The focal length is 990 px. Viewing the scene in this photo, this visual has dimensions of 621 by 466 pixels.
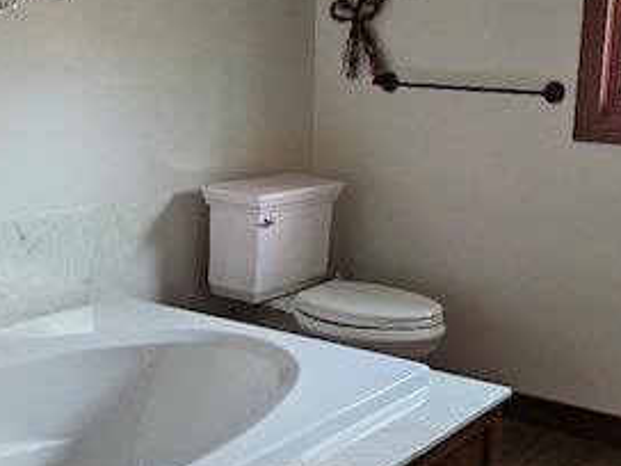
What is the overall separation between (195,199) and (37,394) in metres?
0.98

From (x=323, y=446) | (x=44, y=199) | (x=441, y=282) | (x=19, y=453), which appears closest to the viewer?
(x=323, y=446)

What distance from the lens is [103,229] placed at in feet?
9.26

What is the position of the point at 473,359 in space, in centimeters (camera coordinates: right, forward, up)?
(56, 333, -43)

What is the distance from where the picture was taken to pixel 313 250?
3269 millimetres

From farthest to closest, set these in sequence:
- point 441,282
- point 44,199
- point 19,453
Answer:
point 441,282 → point 44,199 → point 19,453

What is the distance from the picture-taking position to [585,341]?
3076mm

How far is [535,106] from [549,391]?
3.03ft

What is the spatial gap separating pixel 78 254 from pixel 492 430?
4.08 ft

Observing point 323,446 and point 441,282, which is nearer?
point 323,446

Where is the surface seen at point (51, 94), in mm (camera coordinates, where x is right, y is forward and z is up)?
(-671, 2623, 357)

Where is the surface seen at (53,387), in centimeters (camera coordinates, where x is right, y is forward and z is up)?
(-60, 234, -36)

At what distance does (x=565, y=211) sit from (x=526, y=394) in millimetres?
634

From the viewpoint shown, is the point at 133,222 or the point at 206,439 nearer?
the point at 206,439

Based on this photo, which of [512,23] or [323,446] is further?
[512,23]

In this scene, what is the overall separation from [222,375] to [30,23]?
1.01m

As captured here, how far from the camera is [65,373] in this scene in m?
2.35

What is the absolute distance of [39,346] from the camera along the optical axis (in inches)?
93.9

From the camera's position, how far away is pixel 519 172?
123 inches

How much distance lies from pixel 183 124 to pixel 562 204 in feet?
3.91

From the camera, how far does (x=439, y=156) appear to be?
329 cm

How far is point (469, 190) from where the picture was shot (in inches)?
128

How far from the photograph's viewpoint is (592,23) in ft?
9.54
